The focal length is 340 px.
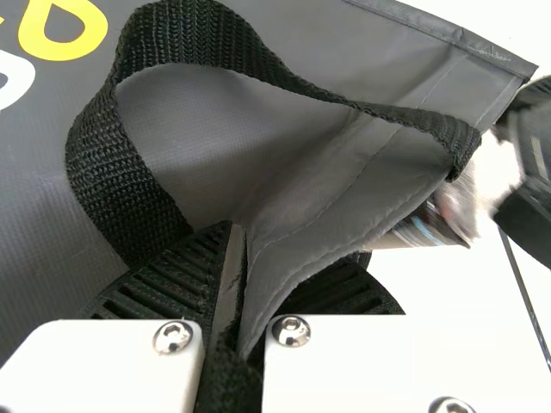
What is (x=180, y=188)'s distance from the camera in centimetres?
16.9

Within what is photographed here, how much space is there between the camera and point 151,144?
174 mm

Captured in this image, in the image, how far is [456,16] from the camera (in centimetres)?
56.9

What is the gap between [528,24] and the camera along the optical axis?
0.676 m

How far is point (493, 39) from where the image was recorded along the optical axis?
604mm

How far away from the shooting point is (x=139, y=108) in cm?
18.1
